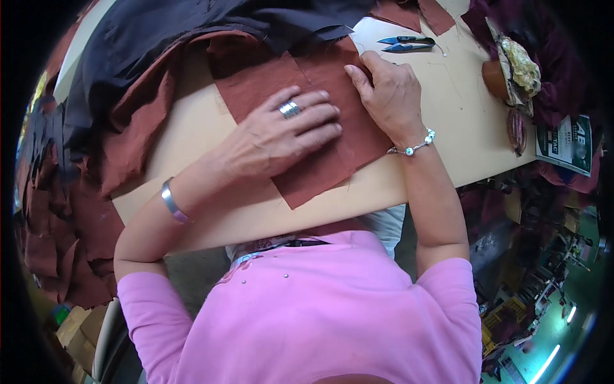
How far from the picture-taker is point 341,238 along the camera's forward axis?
28.8 centimetres

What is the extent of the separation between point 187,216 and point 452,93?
1.303 feet

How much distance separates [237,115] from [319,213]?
156mm

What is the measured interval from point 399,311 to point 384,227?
9.66 inches

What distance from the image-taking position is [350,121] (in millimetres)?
218

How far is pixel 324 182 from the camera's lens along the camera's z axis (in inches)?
9.15

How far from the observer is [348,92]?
8.12 inches

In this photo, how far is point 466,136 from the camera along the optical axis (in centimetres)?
23.1

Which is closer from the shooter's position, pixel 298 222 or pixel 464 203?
pixel 298 222

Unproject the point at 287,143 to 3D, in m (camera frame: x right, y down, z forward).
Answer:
(-0.025, -0.054, 0.177)

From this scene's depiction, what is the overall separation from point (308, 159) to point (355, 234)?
0.142 meters

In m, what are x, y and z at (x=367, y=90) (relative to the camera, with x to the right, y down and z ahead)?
(0.056, -0.118, 0.179)

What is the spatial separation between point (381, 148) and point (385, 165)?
22 mm

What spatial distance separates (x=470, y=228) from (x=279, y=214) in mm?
833

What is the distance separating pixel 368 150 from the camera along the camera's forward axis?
227 millimetres

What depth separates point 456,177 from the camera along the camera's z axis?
0.805 ft

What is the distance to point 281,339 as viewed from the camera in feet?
0.478

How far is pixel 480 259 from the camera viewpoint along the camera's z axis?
130.4cm

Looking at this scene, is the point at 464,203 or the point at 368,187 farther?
the point at 464,203

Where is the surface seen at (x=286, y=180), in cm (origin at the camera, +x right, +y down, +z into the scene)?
(-3.3, -2.5, 22.9)
